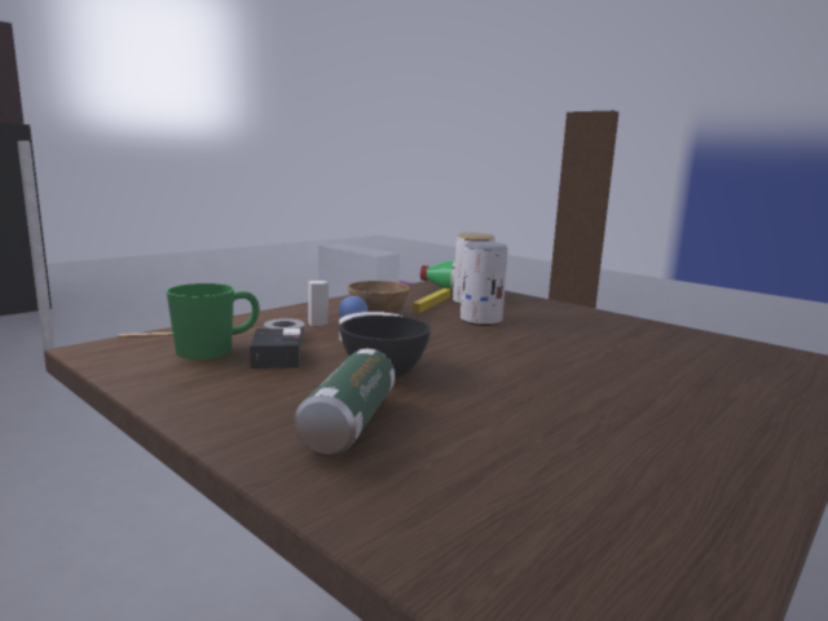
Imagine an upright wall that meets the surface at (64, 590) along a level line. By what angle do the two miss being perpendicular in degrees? 0 deg.
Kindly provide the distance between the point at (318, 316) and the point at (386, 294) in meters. 0.106 m.
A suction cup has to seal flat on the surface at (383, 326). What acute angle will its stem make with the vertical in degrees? 76 deg.
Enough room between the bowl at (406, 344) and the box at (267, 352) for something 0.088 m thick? No.
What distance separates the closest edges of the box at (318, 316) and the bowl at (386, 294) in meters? 0.048 m.
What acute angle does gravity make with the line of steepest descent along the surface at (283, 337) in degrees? 90 deg.
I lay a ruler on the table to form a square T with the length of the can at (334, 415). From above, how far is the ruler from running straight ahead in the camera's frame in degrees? 78 deg.
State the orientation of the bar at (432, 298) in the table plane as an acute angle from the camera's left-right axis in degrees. 65 deg.
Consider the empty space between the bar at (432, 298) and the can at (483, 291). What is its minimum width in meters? 0.071 m.
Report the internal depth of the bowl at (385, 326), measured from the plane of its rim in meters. 0.049 m.
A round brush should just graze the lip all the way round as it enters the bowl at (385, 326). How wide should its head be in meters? 0.099 m.
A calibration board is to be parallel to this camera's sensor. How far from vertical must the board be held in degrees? 14 deg.
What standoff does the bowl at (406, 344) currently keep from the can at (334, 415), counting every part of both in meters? 0.035 m.
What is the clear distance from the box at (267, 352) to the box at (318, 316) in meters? 0.105 m.
